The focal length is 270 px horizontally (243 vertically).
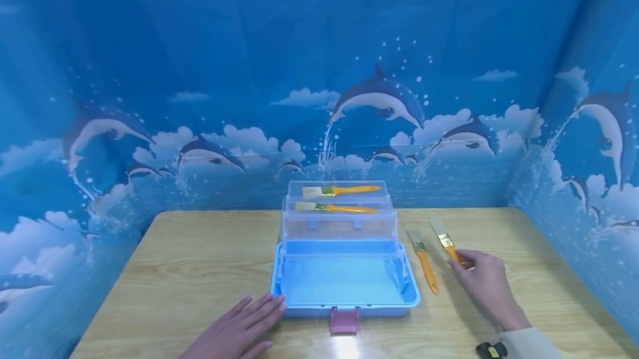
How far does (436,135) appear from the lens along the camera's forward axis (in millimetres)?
607

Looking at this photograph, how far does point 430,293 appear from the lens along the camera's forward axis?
0.563 m

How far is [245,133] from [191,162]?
162 millimetres

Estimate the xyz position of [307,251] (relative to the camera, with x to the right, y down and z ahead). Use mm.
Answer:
(-28, 186, 632)

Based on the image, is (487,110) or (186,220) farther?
(186,220)

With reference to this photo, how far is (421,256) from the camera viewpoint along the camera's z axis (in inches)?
24.94

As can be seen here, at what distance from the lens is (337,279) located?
0.589 m

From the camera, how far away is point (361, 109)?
0.568 metres

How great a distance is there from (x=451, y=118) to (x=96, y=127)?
71.6 cm

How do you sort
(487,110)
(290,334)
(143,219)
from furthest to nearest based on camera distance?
(143,219), (487,110), (290,334)

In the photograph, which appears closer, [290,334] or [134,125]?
[290,334]

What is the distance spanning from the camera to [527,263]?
624 millimetres

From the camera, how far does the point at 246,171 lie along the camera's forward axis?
0.663 m

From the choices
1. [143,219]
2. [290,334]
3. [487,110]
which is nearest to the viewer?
[290,334]

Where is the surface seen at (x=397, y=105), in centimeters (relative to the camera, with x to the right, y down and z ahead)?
(15.7, -16.5, 56.2)

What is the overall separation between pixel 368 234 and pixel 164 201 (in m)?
0.550

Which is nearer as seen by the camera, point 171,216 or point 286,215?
point 286,215

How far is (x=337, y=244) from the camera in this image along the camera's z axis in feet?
2.155

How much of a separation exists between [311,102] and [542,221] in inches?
25.41

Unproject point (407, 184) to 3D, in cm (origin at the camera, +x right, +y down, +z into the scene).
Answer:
(22.5, 1.5, 70.6)

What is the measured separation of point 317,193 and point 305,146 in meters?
0.125

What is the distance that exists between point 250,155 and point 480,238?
0.598 metres

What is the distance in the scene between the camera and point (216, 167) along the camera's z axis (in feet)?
2.137
